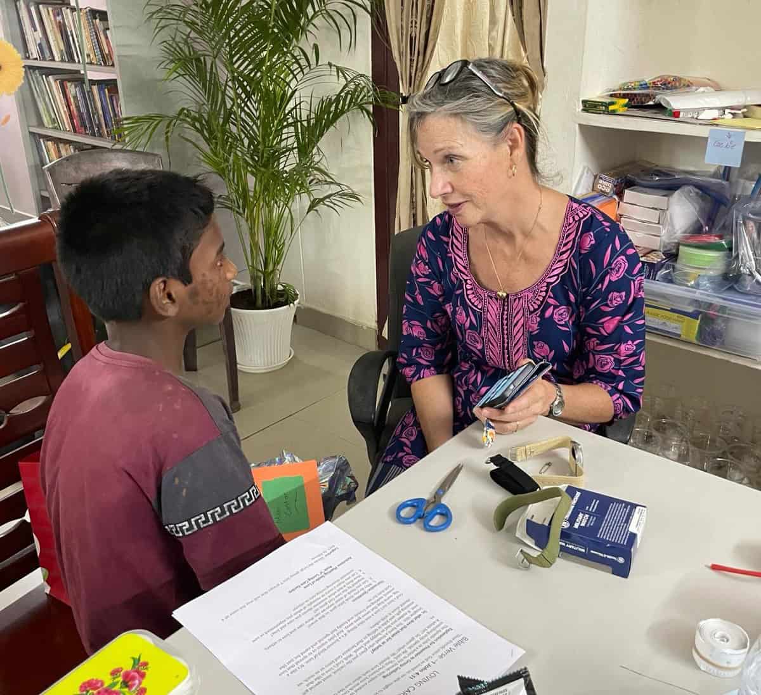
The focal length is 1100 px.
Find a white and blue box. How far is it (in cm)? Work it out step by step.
Location: (597, 529)
Endpoints: (525, 520), (640, 535)
Size in pixels = sqrt((640 - 525)^2 + (535 - 520)^2) = 116 px
Physical size: about 11.8 cm
Distance from the camera = focal length * physical size / size in pixels = 1100 * 11.8 / 116 = 111.9 cm
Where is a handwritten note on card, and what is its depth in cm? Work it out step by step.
Location: (292, 496)
Endpoints: (276, 466), (308, 530)
Size in pixels = sqrt((308 - 276)^2 + (530 - 466)^2) = 72 px
Physical size: about 9.0 cm
Distance from the camera = focal length * physical size / size in pixels = 1100 * 9.0 / 72 = 137.5 cm
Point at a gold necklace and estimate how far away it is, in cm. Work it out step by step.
Location: (520, 255)
Endpoints: (497, 295), (541, 189)
Size in pixels = sqrt((541 - 497)^2 + (295 - 189)^2) = 115 px
Physical size: about 15.4 cm
Distance from the camera = focal length * physical size / size in pixels = 1100 * 15.4 / 115 = 147.3 cm
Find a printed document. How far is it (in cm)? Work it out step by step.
Location: (342, 626)
Endpoints: (177, 610), (521, 650)
Size in pixels = sqrt((521 - 177)^2 + (650 - 610)^2) = 346 px
Physical size: about 32.7 cm
Distance from the camera = focal length * physical size / size in pixels = 1100 * 32.7 / 346 = 104.0 cm
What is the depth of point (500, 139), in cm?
138.4
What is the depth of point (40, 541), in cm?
132.0
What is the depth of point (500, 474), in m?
1.211
